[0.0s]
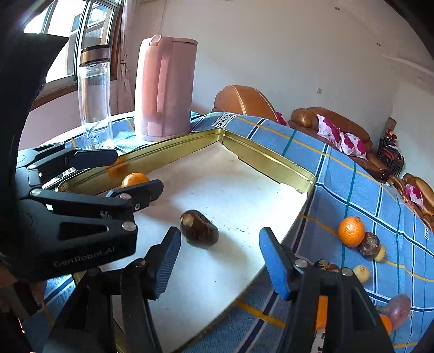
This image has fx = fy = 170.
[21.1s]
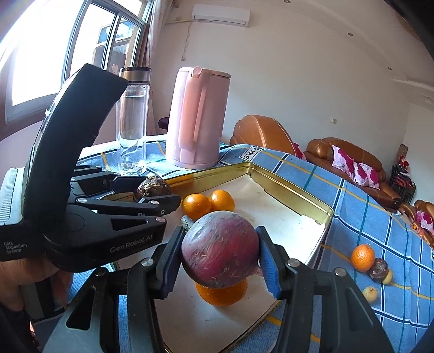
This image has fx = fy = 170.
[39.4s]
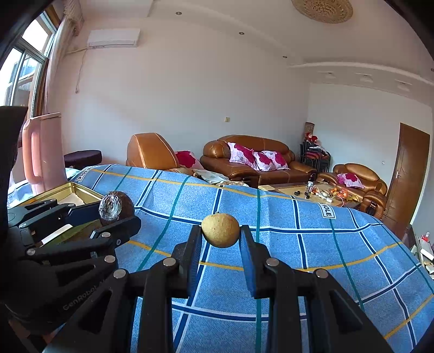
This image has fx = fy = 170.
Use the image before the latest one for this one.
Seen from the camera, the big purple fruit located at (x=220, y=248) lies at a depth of 8.6 cm.
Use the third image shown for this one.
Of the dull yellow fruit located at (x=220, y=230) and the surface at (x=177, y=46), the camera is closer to the dull yellow fruit located at (x=220, y=230).
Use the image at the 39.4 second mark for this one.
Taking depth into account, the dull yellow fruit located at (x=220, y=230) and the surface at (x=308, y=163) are 391.2 cm apart.
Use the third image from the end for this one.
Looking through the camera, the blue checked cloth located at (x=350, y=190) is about 24.3 cm away.
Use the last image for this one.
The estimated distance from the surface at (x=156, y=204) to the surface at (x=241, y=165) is 201.1 cm.
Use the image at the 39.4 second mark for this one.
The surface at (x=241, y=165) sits 224.5 cm from the camera.
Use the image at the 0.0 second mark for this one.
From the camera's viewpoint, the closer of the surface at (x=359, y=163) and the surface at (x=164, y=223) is the surface at (x=164, y=223).
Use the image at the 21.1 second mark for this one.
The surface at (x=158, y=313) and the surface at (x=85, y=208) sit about 10.7 cm from each other.
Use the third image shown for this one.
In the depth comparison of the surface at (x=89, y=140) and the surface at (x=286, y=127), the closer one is the surface at (x=89, y=140).
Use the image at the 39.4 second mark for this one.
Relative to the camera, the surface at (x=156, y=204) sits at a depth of 30.7 cm.
